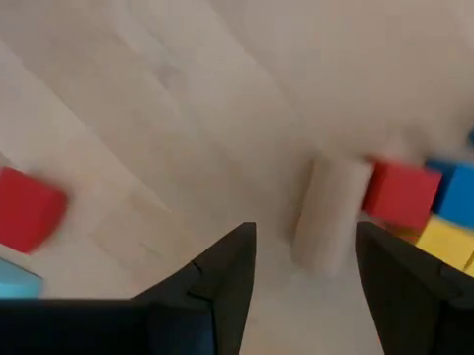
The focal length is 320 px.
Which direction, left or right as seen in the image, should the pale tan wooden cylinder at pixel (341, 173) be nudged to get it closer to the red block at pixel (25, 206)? Left
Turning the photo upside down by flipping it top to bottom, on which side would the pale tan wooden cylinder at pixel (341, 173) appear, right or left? Right
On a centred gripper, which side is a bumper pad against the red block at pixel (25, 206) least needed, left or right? Right
